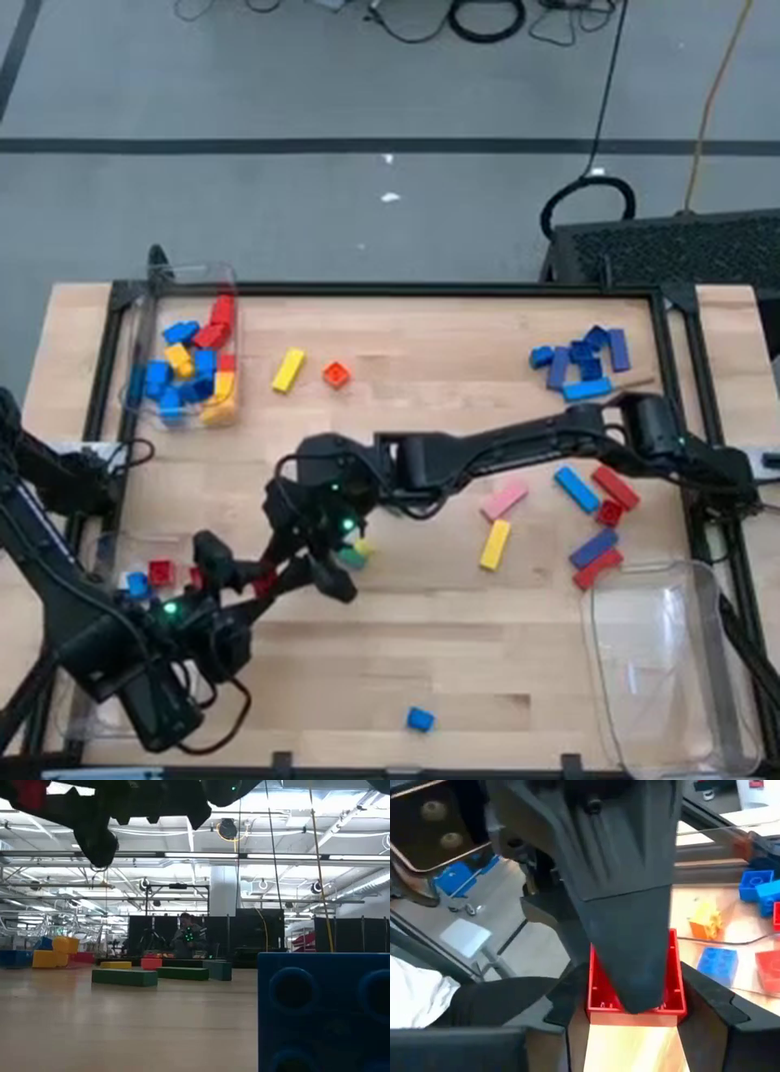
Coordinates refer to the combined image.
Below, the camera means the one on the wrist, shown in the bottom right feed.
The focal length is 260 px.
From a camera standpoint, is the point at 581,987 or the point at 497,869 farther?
the point at 497,869

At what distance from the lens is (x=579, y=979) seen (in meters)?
0.088

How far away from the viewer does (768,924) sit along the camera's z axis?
0.277 m

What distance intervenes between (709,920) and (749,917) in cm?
4.8

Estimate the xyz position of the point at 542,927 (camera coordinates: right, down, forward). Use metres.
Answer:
(-0.320, 0.016, 2.050)

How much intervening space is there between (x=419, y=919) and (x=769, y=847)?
350.5 cm

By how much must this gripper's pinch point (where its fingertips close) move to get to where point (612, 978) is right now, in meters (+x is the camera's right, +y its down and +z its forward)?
(-0.011, -0.004, -0.030)

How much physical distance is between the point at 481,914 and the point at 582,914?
9.472 feet

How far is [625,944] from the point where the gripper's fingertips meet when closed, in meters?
0.034

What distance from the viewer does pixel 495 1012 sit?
0.669 meters

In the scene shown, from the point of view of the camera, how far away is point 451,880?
2.831 metres

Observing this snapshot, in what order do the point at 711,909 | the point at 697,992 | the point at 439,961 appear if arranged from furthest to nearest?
the point at 439,961, the point at 711,909, the point at 697,992

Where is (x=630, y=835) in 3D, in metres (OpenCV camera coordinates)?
(0.014, -0.027, 0.079)

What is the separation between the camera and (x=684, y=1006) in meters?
0.082

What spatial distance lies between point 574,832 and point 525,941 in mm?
2016

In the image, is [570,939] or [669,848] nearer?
[669,848]

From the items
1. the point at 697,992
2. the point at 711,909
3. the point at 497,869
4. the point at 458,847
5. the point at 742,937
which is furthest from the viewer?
the point at 497,869

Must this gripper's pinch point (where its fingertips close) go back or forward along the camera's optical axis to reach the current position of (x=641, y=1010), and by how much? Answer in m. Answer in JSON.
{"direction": "back", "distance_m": 0.030}

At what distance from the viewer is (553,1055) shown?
0.053 m

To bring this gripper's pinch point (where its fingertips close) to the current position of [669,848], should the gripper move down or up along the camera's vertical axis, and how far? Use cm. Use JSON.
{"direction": "up", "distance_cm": 4.3}

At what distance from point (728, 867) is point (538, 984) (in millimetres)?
516

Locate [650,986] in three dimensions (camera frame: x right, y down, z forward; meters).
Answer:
(0.020, 0.018, 0.078)

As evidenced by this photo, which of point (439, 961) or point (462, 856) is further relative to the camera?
point (439, 961)

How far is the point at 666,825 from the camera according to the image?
0.261ft

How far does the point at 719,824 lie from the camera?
0.991ft

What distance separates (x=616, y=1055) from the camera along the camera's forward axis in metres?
0.266

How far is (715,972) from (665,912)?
202mm
